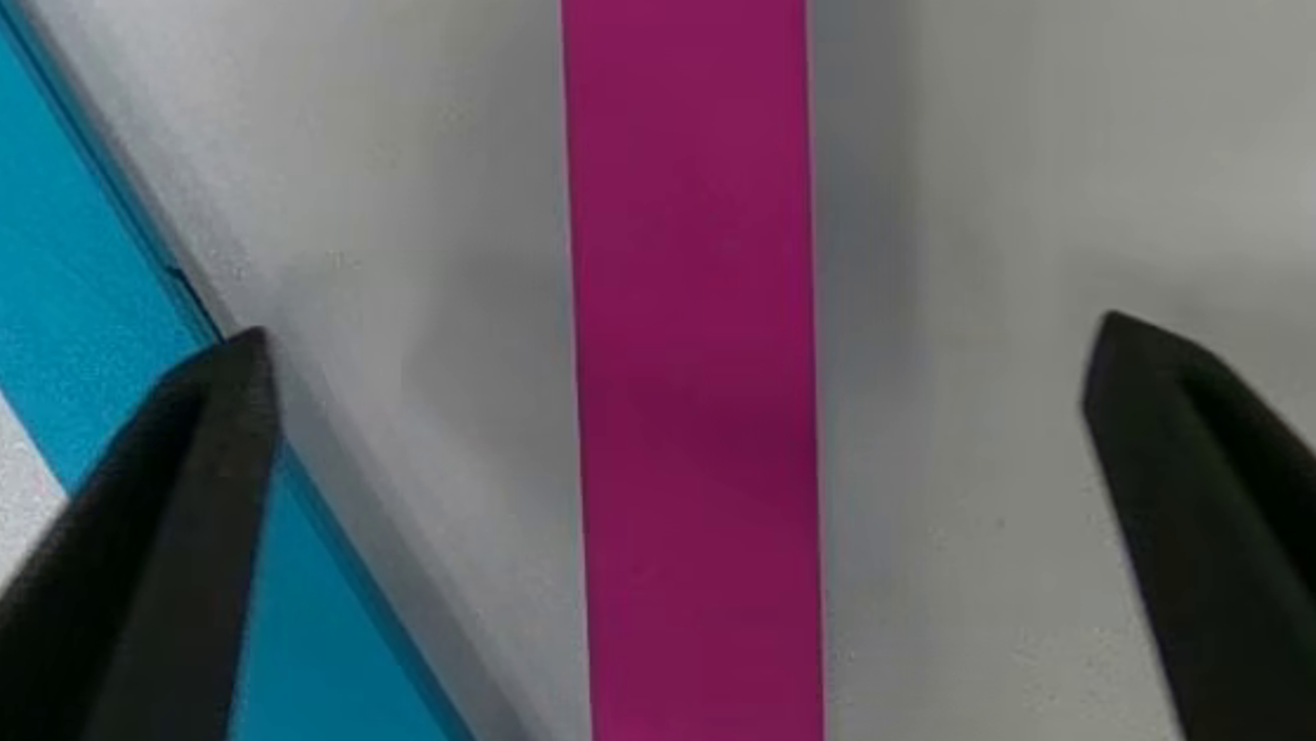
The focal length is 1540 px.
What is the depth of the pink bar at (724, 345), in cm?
12.5
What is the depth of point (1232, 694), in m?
0.100
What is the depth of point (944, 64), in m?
0.133
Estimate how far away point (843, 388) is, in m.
0.137
